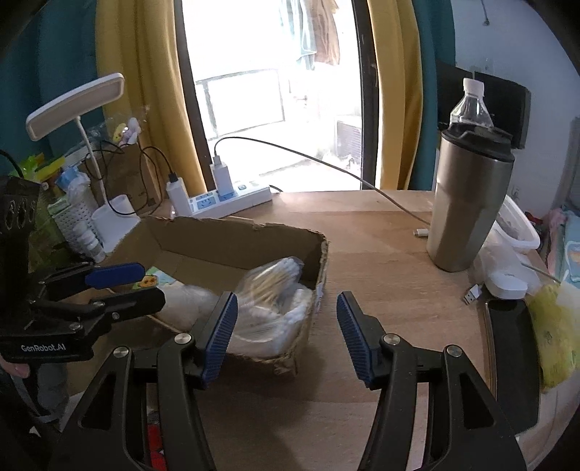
By how much does the camera's distance to the point at 274,162 exceed its distance to the point at 401,61, in mm? Tell me briefly.
=> Approximately 1318 mm.
What is the true 3D distance from the point at 274,162 to the point at 249,227, in mm? Answer in a sentence.
=> They're about 1738 mm apart.
What's the extra depth of the point at 384,325 beyond the point at 415,360, in mm? Tell me briefly.
=> Roughly 131 mm farther from the camera.
The point at 249,227: more than 300 mm from the lens or not? True or false?
=> false
Now find how far the point at 401,61 is from the point at 384,325. (in mm) Tell me briefly.
=> About 848 mm.
Quick one: depth of the point at 192,371, in mm? Tell me briefly.
=> Close to 63 mm.
